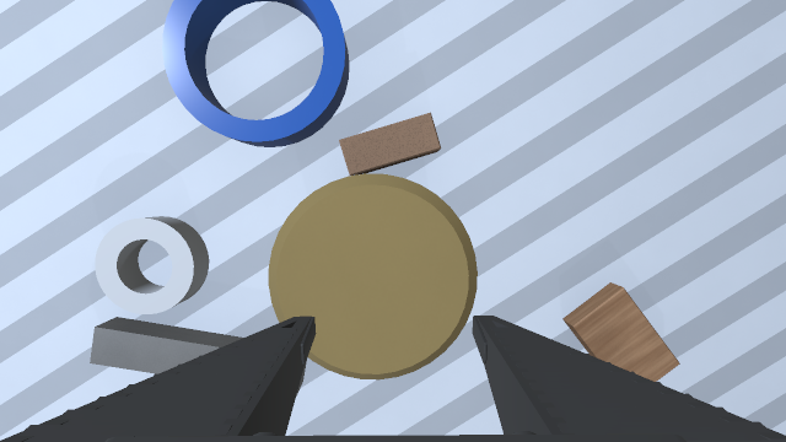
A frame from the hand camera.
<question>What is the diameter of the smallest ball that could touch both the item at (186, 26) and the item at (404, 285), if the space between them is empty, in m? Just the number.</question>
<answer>0.04</answer>
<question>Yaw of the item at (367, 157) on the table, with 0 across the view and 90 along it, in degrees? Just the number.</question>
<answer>17</answer>
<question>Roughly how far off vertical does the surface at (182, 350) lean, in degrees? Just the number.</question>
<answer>90</answer>
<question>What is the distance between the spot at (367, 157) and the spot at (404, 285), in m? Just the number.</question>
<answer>0.11</answer>
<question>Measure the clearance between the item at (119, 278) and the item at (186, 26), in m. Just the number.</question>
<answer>0.06</answer>
